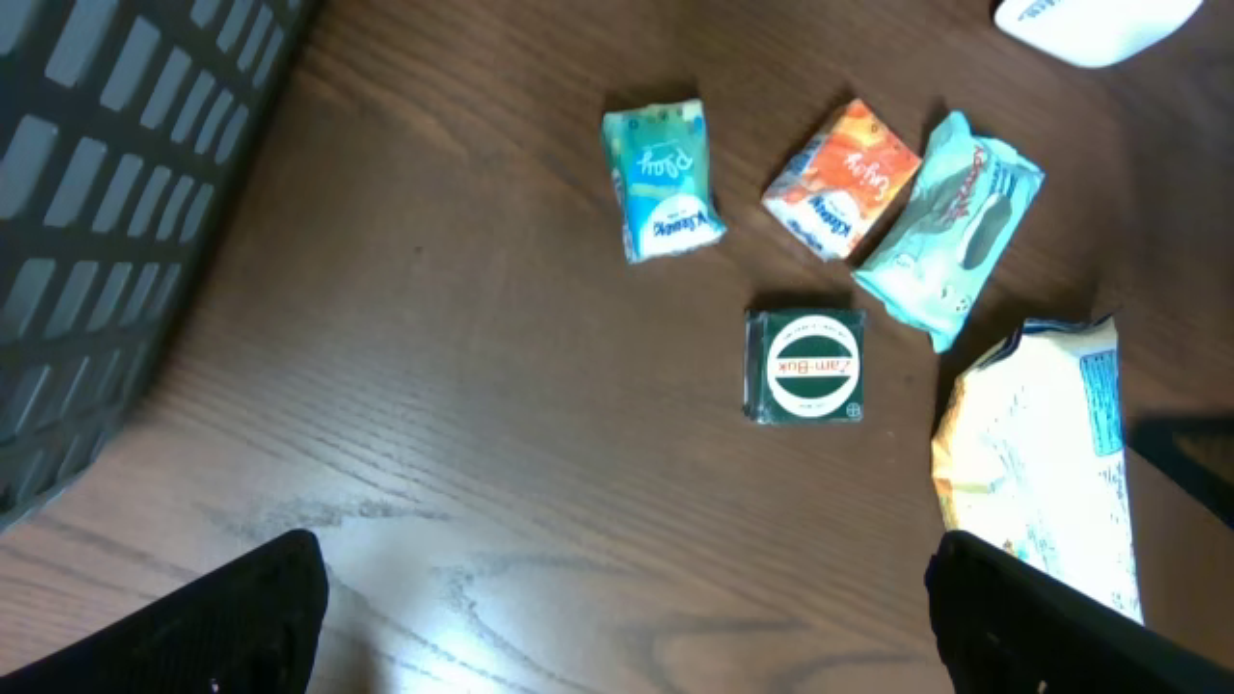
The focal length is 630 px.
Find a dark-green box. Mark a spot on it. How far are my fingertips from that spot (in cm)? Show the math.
Where the fingertips would meet: at (616, 569), depth ~ 9.5 cm
Dark-green box: at (803, 340), depth ~ 34.0 cm
Ahead = object depth - fingertip depth = 34.0 - 9.5 = 24.5 cm
Right of the fingertips ~ 9.9 cm
Down from the fingertips ~ -3.8 cm
Total distance = sqrt(ahead**2 + right**2 + down**2) = sqrt(24.5**2 + 9.9**2 + (-3.8)**2) = 26.7 cm
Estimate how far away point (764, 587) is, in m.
0.373
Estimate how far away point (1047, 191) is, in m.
0.392
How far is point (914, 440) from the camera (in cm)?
38.5
